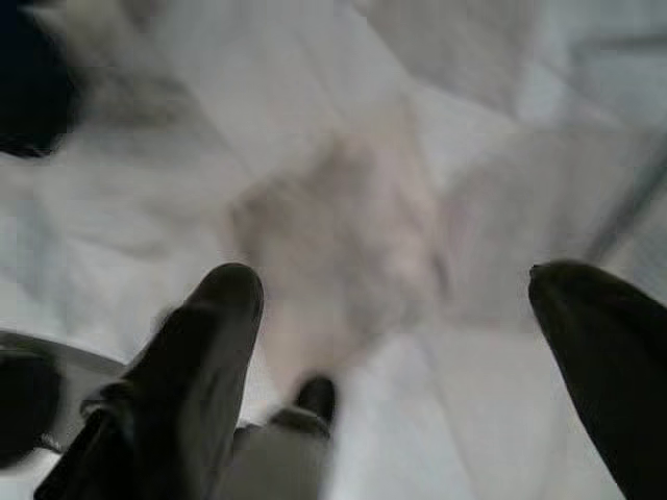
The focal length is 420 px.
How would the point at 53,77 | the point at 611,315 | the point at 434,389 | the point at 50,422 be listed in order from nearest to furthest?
the point at 611,315
the point at 50,422
the point at 434,389
the point at 53,77

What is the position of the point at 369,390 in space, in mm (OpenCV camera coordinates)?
(54, 216, 625)

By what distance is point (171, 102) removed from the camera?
0.83 metres

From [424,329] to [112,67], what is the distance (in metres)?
0.80

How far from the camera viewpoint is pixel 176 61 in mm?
840

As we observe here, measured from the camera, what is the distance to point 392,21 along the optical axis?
2.495ft

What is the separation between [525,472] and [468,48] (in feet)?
2.29

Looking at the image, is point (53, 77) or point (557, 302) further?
point (53, 77)

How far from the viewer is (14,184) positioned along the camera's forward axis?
81.4 cm

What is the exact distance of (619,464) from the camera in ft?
0.25

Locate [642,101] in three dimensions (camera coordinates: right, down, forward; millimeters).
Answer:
(589, -273, 798)

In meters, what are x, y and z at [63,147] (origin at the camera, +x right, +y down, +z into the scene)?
(-0.538, -0.194, 0.832)

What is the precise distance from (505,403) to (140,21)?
0.97 m

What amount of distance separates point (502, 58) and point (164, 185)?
665mm

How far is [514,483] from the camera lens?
0.59m

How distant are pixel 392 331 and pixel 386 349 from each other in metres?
0.03

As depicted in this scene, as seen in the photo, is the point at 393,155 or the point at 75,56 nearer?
the point at 393,155

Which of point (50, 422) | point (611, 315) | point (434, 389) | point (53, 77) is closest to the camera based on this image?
point (611, 315)

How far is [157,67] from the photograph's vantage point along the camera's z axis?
843 millimetres

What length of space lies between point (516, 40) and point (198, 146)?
0.63 meters

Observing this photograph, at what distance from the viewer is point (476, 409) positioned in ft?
1.99

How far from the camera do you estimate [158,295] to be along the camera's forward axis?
68.2 centimetres
